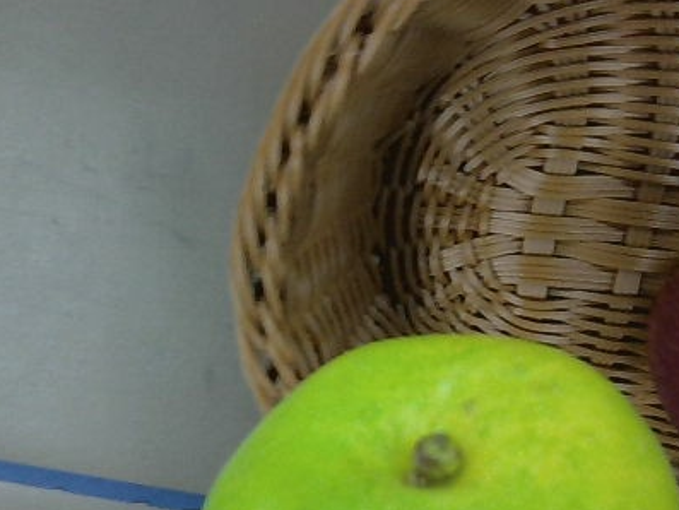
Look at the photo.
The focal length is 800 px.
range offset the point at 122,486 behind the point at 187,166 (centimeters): 4.4
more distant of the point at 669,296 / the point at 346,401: point at 669,296
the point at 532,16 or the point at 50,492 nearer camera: point at 532,16
